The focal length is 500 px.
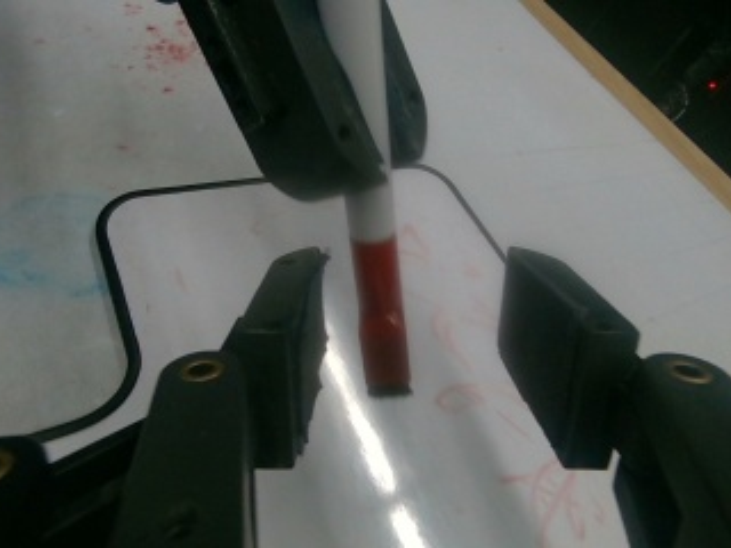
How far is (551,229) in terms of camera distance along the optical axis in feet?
0.853

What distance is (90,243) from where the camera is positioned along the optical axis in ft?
0.563

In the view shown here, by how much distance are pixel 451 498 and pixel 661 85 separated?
1.845 meters

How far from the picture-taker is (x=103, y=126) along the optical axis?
0.206 meters

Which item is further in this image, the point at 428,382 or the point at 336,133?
the point at 428,382

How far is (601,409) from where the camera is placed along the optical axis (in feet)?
0.248

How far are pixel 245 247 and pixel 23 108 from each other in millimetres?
108

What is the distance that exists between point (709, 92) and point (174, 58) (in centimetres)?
193.1

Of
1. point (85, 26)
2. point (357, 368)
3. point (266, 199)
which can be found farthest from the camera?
point (85, 26)

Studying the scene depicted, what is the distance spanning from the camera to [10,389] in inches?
5.40

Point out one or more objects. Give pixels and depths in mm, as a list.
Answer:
- red cap (378, 284): 99 mm

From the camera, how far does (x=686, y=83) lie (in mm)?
1612

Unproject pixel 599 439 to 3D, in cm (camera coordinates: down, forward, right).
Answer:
(2.6, 7.7, 3.7)

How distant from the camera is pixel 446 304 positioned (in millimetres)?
200

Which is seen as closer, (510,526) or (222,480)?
(222,480)

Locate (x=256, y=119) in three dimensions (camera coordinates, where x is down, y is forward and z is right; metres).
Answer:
(-0.027, 0.086, -0.019)

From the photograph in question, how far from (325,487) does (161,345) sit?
0.216 feet

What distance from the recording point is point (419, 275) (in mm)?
206
